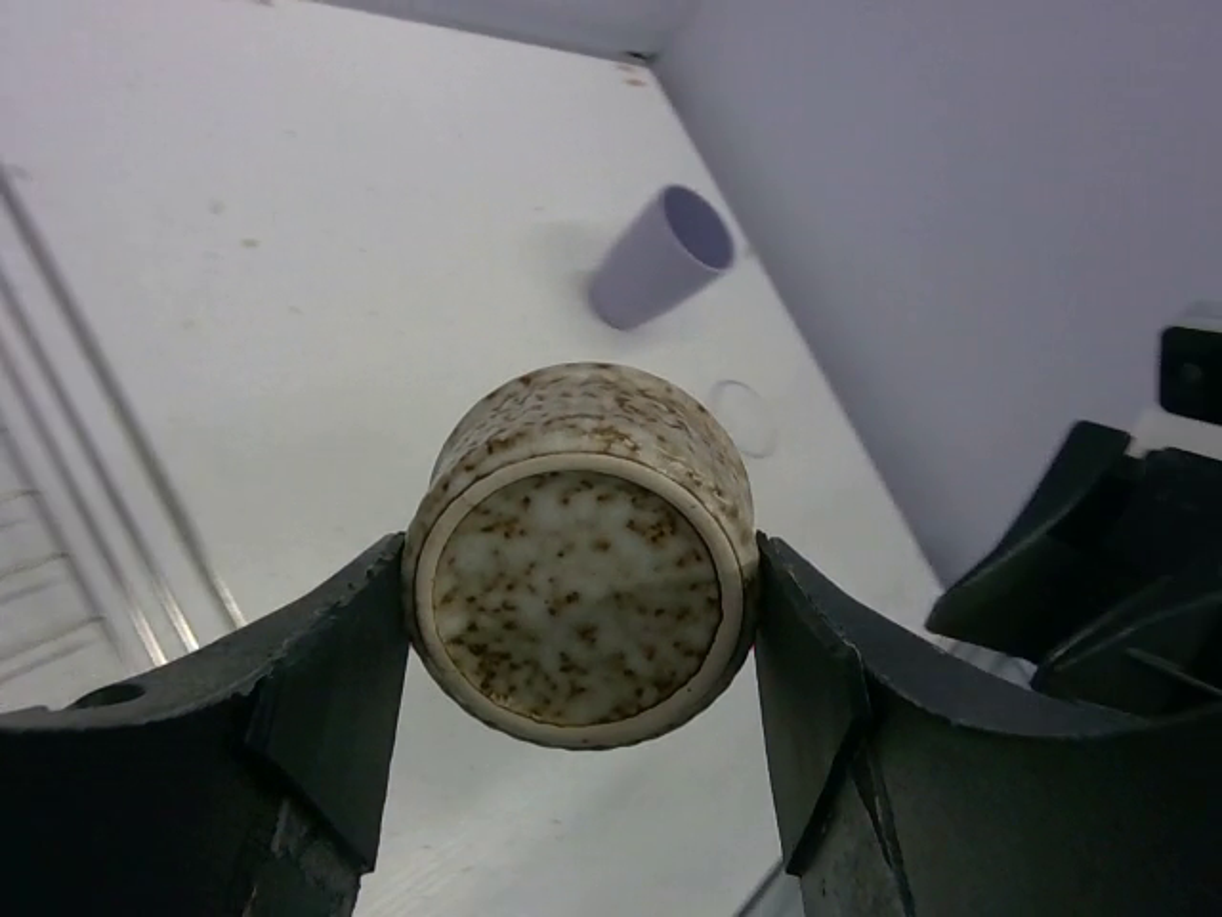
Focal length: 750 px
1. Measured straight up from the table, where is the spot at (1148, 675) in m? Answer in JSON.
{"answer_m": 0.290}
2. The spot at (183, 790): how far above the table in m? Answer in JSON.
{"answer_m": 0.304}
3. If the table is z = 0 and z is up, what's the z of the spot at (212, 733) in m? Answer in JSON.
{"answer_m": 0.303}
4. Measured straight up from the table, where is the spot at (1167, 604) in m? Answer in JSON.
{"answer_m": 0.304}
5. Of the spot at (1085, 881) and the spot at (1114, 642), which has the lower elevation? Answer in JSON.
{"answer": "spot at (1114, 642)"}
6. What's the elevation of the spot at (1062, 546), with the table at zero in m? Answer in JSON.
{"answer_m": 0.270}
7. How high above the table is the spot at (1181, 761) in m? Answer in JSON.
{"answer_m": 0.366}
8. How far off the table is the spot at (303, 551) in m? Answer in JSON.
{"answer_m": 0.000}
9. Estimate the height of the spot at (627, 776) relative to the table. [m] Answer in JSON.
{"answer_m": 0.000}
